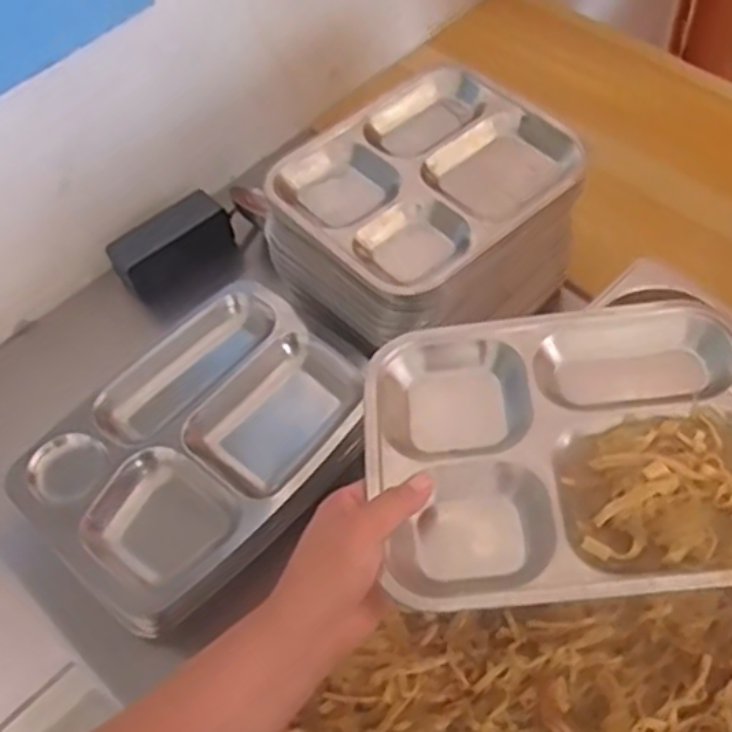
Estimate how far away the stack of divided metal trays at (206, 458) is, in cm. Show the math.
Edges: (67, 569), (326, 343)
Real size ≈ 29.8 cm
Apparent size = √((326 − 67)² + (569 − 343)²) = 344 px
Focal length ≈ 810 px
Depth = focal length × real size ÷ apparent size = 810 × 29.8 ÷ 344 = 70.2 cm
